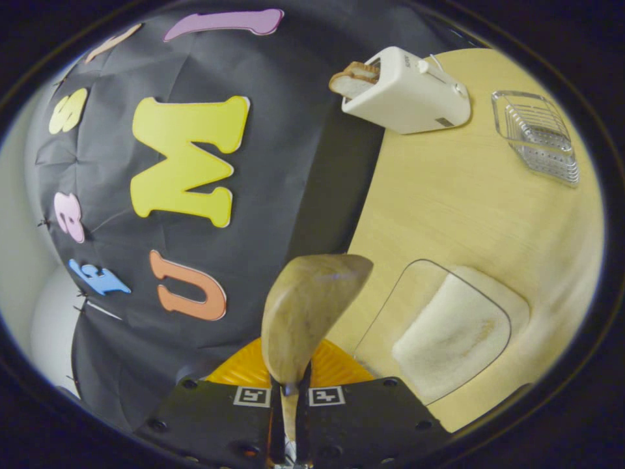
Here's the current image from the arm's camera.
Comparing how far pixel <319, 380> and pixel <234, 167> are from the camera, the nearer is pixel <319, 380>.
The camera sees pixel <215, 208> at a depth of 49.0 cm.
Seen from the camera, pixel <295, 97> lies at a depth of 37.6 cm.
